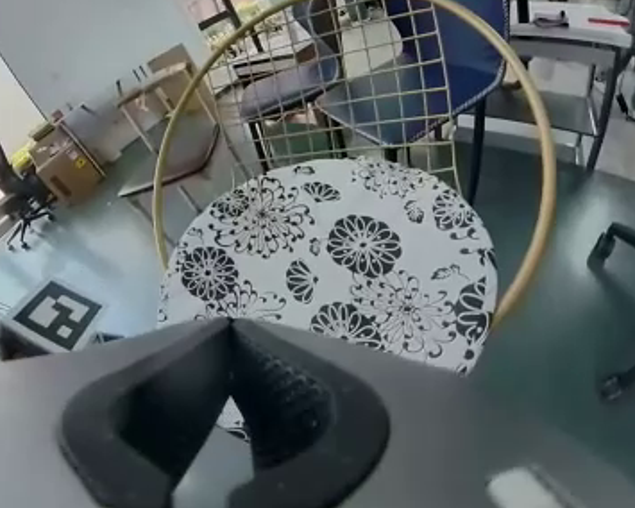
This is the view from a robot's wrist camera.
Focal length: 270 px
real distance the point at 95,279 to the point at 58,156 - 1.427 m.
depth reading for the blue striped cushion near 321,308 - Not in the image.
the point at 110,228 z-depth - 1.583 m.
